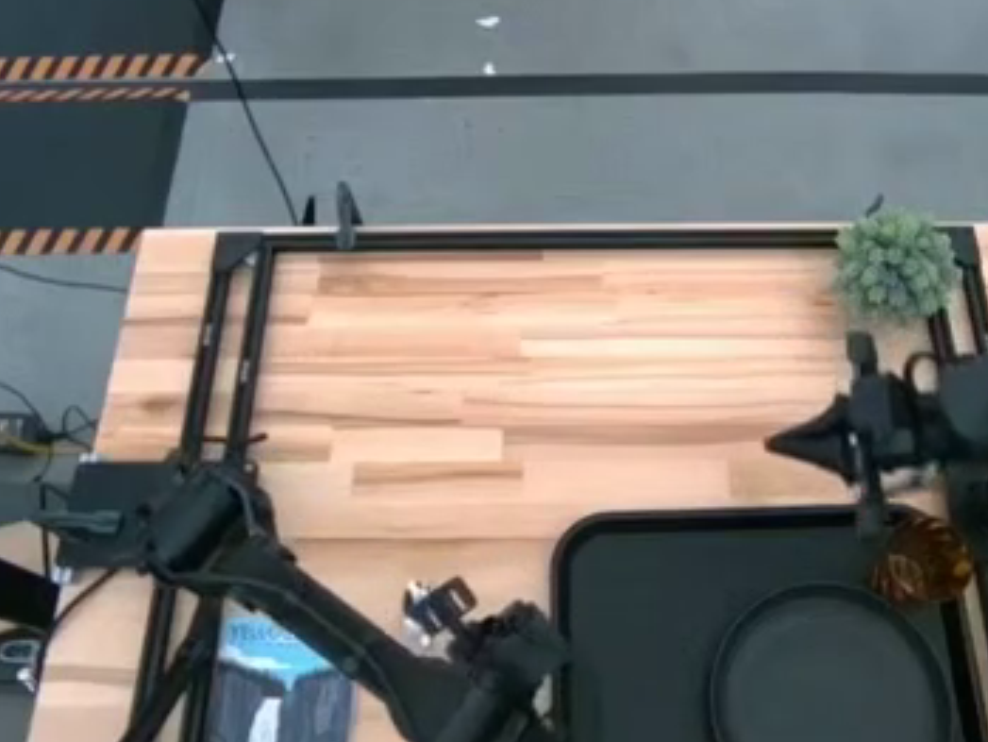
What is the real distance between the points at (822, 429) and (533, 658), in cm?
31.9
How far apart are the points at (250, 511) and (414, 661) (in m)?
0.16
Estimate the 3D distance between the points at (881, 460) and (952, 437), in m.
0.07
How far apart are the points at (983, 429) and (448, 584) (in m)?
0.47
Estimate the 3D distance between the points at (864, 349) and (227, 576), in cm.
52.7
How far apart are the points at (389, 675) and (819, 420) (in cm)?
40.2
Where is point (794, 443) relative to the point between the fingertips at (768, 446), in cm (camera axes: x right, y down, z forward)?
1.8, -0.4, -1.8
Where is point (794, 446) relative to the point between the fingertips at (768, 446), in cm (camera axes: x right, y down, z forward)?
1.8, -0.2, -1.9
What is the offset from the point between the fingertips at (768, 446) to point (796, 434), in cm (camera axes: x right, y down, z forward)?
2.1, -1.1, -1.7
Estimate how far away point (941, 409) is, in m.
0.72
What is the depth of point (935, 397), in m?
0.72
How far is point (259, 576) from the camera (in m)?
0.63
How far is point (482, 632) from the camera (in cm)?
82.9
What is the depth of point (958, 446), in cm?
71.8
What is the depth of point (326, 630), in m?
0.64
